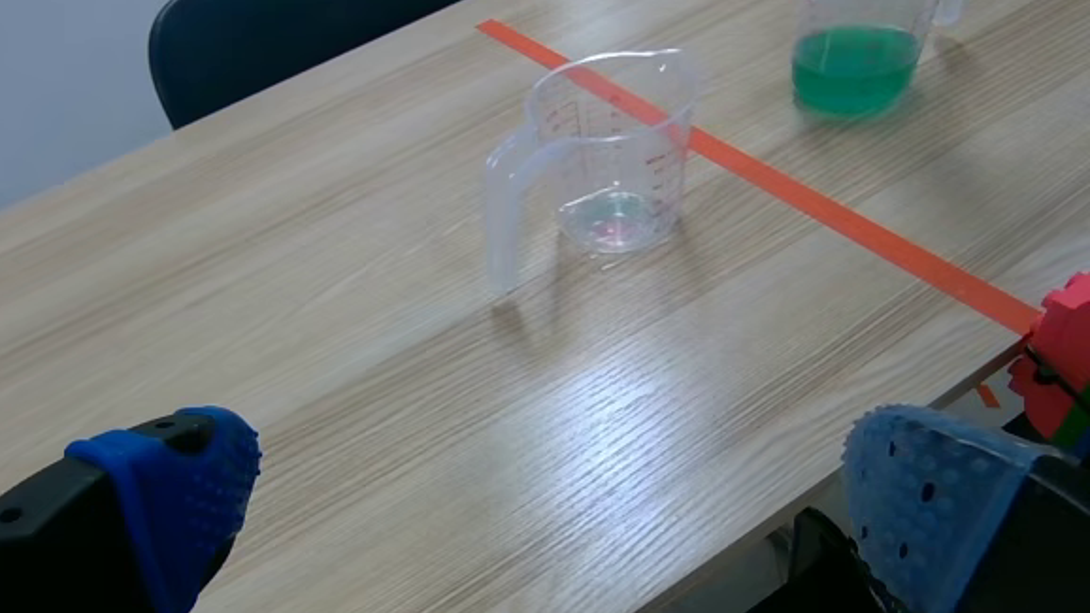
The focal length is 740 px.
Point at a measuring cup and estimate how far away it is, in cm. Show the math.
Location: (613, 168)
Opposite edges: (486, 177), (684, 164)
Size in the image = √((684 - 486)² + (177 - 164)²) = 198 px
True size ≈ 10.9 cm
Distance = focal length · true size / size in the image = 740 · 10.9 / 198 = 40.7 cm
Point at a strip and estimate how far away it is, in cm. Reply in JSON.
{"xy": [966, 287], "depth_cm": 37.8}
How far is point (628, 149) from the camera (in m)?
0.380
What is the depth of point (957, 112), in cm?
46.9
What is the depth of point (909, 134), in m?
0.463
